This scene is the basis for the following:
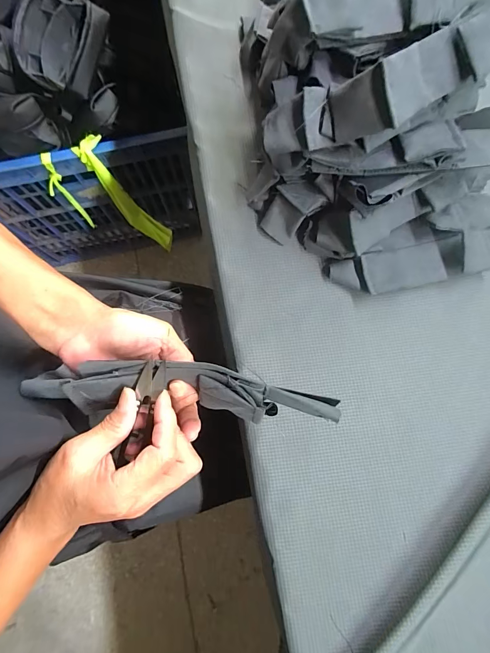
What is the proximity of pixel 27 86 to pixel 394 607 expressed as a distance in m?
1.06

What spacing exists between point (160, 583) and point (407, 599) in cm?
98.1

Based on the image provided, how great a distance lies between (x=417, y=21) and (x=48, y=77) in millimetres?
741

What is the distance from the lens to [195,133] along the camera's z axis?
0.41m

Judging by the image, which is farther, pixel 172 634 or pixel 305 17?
pixel 172 634

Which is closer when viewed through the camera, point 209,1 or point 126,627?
point 209,1

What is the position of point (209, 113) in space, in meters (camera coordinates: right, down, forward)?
(-0.045, -0.267, 0.408)

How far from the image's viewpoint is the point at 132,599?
991mm

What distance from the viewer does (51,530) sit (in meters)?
0.21

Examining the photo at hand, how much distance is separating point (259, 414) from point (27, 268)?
204 millimetres

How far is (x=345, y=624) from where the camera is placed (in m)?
0.30

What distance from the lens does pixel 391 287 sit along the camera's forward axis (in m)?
0.34

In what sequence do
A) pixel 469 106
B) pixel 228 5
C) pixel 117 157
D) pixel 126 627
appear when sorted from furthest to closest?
pixel 126 627
pixel 117 157
pixel 228 5
pixel 469 106

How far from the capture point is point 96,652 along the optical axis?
957mm

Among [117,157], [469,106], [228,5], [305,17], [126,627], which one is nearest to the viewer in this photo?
[305,17]

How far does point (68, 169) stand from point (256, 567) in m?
1.27

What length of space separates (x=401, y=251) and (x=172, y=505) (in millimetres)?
416

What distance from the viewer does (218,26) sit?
1.437ft

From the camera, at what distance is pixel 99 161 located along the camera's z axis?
0.75m

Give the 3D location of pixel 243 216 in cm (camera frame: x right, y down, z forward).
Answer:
(-0.1, -12.9, 38.2)

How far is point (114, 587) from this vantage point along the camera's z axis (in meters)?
1.00

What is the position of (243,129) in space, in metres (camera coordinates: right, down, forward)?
(-0.001, -0.244, 0.402)

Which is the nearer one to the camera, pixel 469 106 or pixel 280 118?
pixel 280 118
